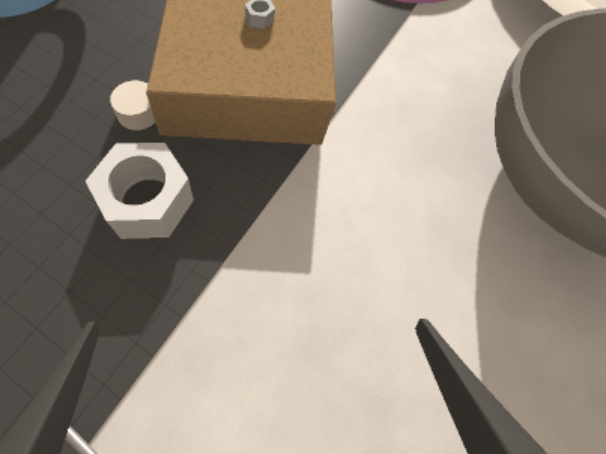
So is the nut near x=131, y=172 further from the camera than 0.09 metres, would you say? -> Yes
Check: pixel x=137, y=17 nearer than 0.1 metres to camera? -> No
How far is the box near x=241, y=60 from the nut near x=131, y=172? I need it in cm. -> 7.3 centimetres
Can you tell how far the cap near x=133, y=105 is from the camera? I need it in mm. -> 170 millimetres
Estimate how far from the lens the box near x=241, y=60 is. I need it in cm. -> 16.6 centimetres
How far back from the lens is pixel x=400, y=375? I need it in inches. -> 6.1 inches
